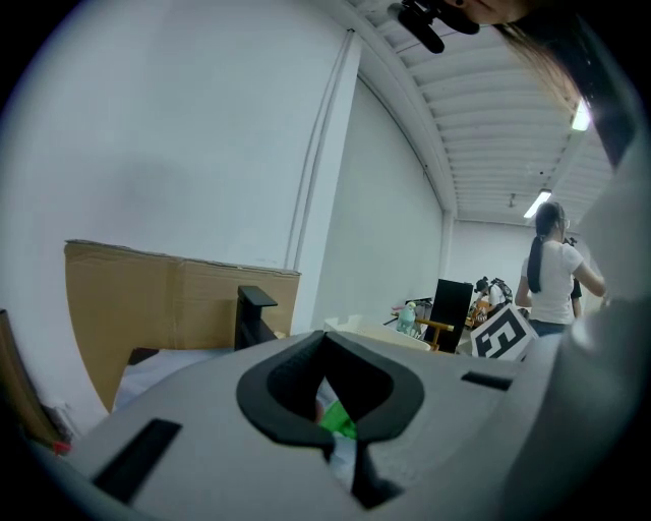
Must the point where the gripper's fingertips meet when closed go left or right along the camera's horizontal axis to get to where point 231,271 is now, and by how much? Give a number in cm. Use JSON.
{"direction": "left", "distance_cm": 22.4}

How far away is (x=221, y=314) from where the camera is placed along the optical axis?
12.26 inches

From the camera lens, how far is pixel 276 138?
0.380 metres

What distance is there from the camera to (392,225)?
50.41 inches

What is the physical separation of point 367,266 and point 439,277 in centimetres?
313.2

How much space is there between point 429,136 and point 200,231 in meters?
2.434

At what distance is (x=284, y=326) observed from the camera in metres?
0.427

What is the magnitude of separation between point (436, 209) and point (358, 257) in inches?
110.06

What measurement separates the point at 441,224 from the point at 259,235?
13.545 ft

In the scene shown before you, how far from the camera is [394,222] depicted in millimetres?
1304

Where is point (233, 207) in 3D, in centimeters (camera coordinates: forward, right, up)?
(34.0, -22.6, 12.6)

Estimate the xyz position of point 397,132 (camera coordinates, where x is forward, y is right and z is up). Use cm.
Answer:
(125.6, 77.0, 131.3)

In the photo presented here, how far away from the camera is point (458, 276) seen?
3.269 metres

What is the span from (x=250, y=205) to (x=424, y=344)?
0.760 metres

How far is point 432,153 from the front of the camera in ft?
5.213

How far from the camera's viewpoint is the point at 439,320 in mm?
1467

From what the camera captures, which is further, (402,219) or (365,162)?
(402,219)

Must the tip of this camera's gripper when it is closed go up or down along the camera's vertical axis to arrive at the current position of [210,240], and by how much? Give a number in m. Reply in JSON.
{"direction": "up", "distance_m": 0.093}

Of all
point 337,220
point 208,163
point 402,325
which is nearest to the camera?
point 208,163

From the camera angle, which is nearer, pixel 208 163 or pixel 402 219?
pixel 208 163

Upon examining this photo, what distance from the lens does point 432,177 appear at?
2.114 m

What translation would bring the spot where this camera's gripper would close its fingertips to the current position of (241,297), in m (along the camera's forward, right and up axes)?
(0.152, -0.163, -0.023)

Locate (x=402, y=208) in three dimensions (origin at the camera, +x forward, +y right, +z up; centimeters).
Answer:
(139.5, 78.3, 49.4)

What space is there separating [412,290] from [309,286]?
6.496ft

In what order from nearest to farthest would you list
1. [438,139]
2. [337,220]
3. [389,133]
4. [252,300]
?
[252,300] < [337,220] < [389,133] < [438,139]

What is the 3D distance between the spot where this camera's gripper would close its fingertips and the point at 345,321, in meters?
0.613

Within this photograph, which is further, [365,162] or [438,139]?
[438,139]
